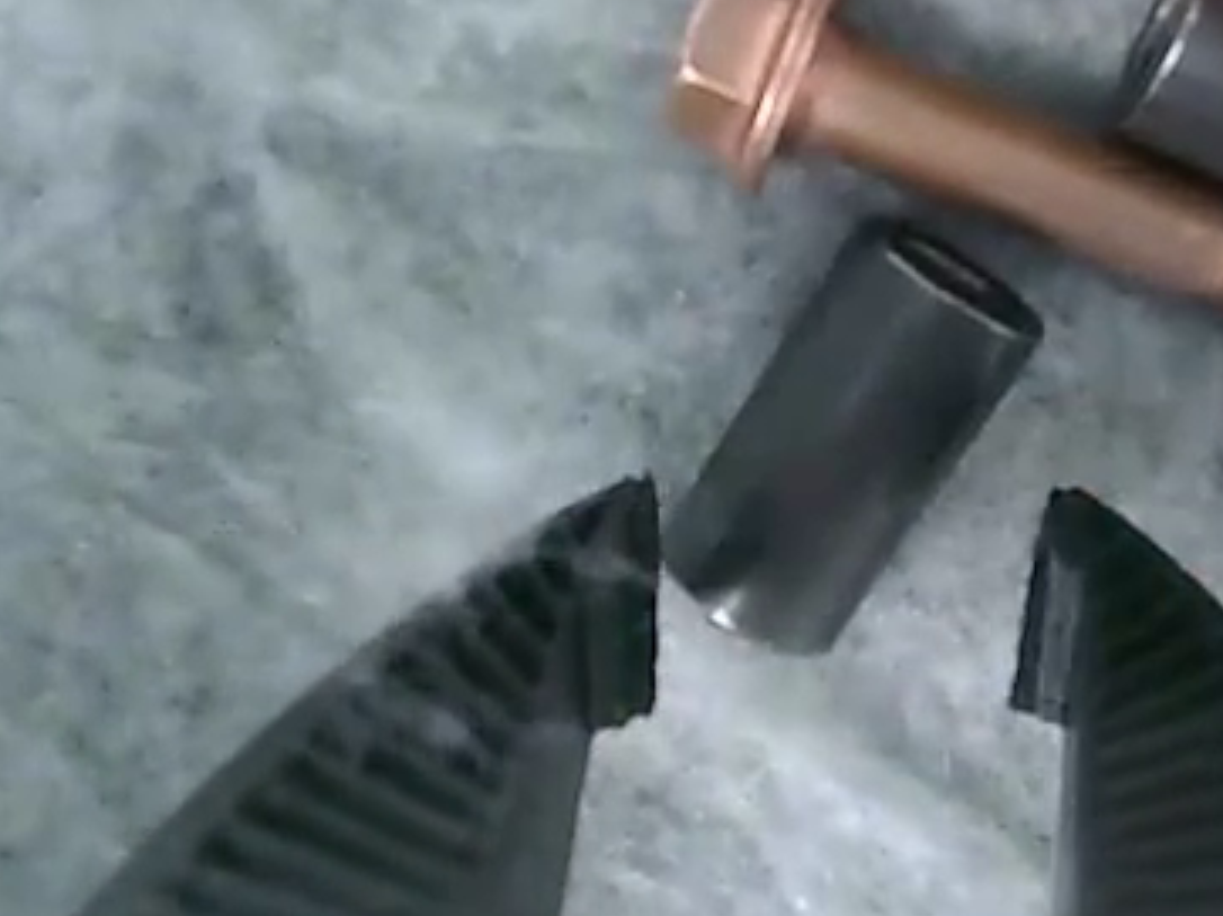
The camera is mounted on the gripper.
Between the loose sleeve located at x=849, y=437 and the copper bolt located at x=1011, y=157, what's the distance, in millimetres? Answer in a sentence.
They're about 26 mm apart.

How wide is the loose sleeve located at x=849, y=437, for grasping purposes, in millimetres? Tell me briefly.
Close to 17 mm.

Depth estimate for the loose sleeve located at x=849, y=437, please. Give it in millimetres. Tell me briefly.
Somewhere near 125 mm.

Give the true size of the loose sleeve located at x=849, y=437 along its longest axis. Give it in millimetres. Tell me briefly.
38 mm end to end.

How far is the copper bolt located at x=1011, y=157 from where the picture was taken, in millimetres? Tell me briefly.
Close to 123 mm.

